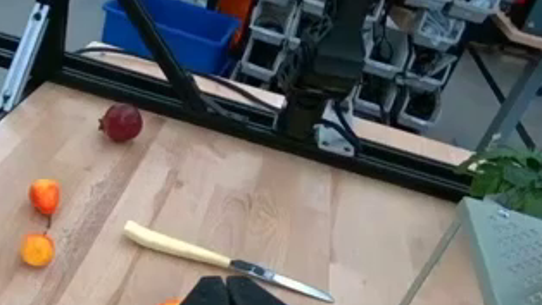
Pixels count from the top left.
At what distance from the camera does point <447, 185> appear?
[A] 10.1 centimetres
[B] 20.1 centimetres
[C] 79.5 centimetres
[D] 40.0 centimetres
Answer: [C] 79.5 centimetres
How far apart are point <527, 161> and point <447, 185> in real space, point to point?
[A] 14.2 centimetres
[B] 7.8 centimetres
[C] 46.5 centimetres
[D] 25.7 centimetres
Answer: [A] 14.2 centimetres
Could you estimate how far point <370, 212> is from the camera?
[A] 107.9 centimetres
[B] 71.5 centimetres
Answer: [B] 71.5 centimetres
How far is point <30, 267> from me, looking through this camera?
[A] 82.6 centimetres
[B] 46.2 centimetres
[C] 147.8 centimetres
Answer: [B] 46.2 centimetres
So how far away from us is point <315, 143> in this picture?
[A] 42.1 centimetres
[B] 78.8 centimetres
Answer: [B] 78.8 centimetres
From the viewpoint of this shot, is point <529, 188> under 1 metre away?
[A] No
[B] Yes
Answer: [B] Yes
